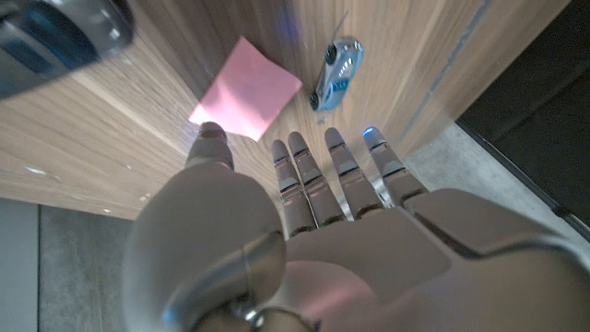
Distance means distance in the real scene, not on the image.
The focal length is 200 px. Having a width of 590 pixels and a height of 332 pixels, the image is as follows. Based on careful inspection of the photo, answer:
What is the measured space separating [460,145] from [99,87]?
0.874 meters

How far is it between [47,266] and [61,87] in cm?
109.1

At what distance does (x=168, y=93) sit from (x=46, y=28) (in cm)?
6.2

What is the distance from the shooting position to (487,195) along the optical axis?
623 millimetres

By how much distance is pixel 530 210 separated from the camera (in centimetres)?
58.2

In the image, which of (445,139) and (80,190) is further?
(445,139)

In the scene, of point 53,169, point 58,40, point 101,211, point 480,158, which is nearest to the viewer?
point 58,40

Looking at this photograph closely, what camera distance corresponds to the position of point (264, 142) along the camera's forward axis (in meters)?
0.248

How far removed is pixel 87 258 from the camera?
0.794 meters

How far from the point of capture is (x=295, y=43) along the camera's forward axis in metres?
0.161

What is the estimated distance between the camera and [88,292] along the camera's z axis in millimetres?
755

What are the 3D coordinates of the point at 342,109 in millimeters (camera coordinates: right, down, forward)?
(69, -76, 272)

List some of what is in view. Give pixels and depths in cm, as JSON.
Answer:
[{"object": "sticky note", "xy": [246, 92], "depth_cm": 17.5}, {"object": "silver-blue toy car", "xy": [334, 71], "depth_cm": 18.4}]

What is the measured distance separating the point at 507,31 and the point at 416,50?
8.37 inches

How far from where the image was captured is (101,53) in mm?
98

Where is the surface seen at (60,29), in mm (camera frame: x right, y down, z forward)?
(-96, -55, 85)

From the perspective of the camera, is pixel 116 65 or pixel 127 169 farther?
pixel 127 169

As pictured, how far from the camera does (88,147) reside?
0.147 m
